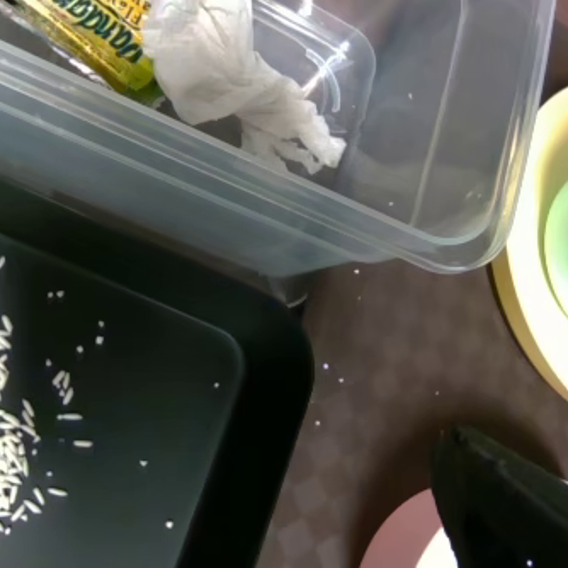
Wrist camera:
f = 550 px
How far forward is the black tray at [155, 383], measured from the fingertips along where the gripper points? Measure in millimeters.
98 millimeters
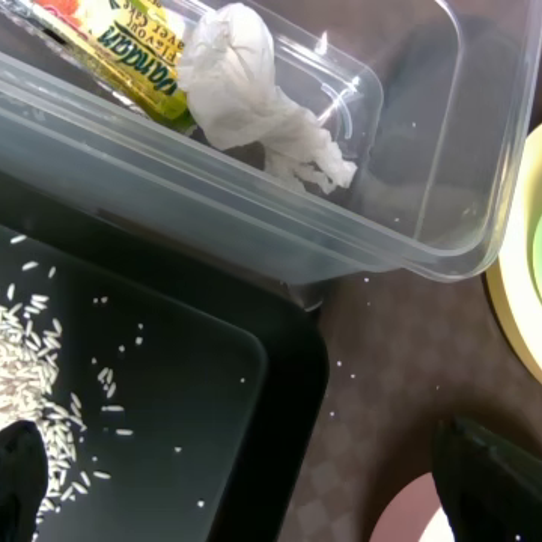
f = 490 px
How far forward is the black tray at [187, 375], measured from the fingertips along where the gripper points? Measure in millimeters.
96 millimeters
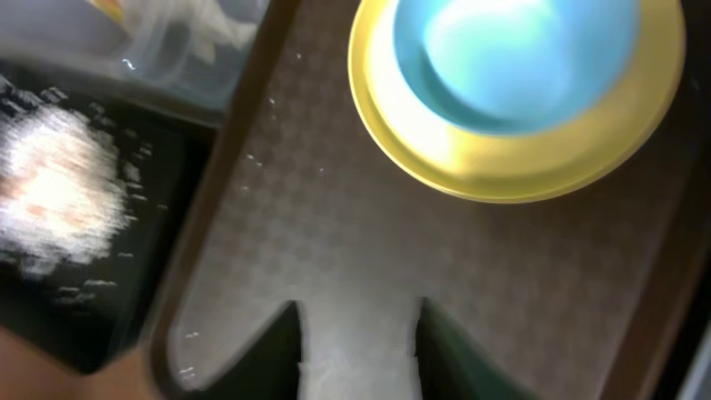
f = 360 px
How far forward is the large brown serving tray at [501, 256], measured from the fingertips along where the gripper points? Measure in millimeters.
119 millimeters
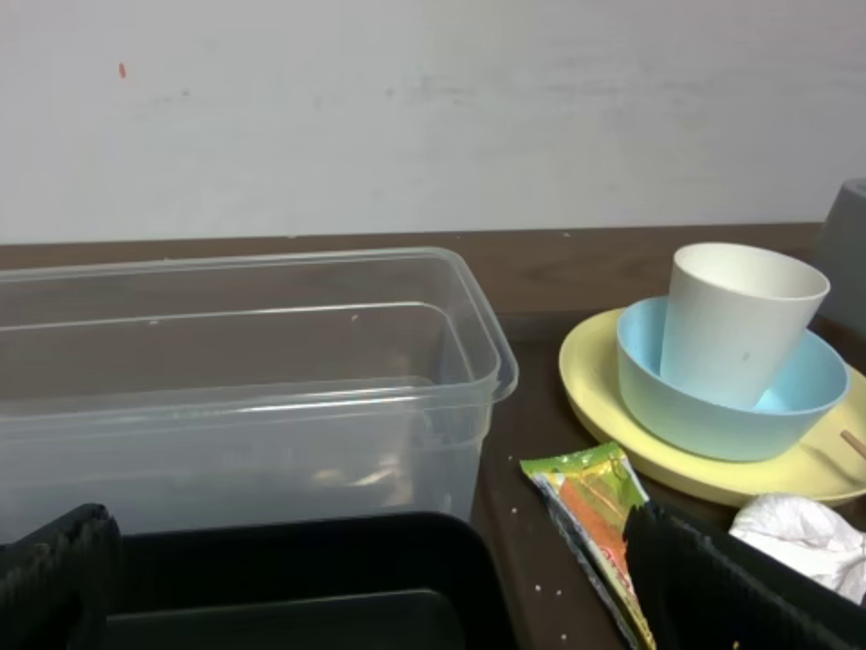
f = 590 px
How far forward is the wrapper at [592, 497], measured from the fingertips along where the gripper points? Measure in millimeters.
157 millimeters
